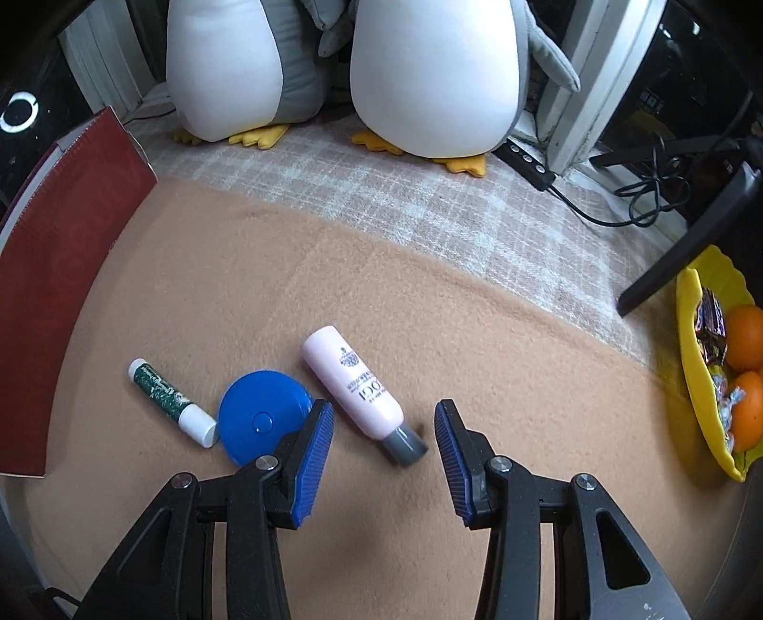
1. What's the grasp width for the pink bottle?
Approx. 2.0 centimetres
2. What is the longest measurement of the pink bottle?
Approx. 7.2 centimetres
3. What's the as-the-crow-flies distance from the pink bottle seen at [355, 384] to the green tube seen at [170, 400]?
Approx. 10.0 centimetres
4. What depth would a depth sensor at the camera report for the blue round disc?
Approx. 12.2 centimetres
